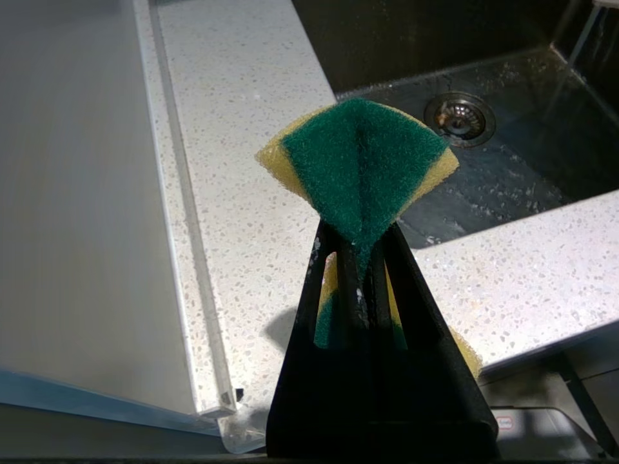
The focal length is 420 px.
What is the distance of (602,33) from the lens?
2.231 ft

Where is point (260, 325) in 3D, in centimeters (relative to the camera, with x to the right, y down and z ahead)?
(-3.6, 7.0, 31.4)

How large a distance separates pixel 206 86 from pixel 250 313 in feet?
0.835

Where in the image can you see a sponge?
(358, 161)

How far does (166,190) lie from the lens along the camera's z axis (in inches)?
12.70

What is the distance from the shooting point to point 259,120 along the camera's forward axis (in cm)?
41.4

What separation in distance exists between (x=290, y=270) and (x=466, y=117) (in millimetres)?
508

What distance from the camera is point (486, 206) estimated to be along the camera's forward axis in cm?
61.2

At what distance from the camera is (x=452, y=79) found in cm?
73.1

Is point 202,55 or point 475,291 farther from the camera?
point 202,55

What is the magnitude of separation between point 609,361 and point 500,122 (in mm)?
602

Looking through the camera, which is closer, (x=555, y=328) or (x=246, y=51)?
(x=555, y=328)

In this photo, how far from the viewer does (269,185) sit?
370 millimetres

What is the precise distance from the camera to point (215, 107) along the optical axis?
0.426 m

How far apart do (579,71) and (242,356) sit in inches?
30.40

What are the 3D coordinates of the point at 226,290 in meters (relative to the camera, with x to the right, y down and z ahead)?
(-0.065, 0.046, 0.328)

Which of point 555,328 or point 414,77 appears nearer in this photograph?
point 555,328

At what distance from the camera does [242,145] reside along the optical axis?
0.400 meters
